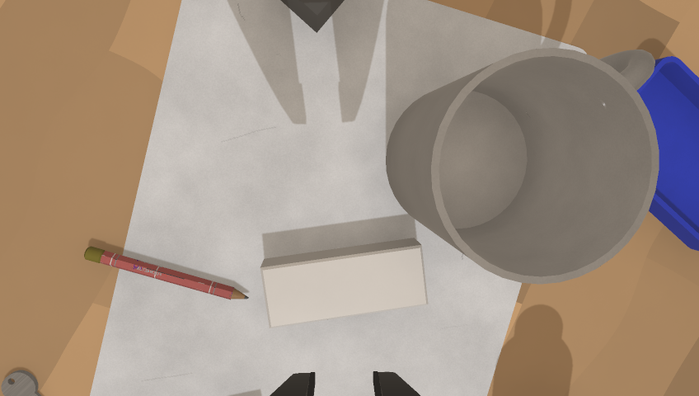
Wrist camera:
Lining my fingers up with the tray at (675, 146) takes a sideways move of 8.2 in right.
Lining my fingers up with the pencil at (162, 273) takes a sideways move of 4.1 in left.
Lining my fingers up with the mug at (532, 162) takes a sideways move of 4.4 in right.
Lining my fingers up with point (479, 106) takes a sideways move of 3.2 in right.
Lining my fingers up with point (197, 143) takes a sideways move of 3.4 in left.
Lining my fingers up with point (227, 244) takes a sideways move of 2.7 in left.
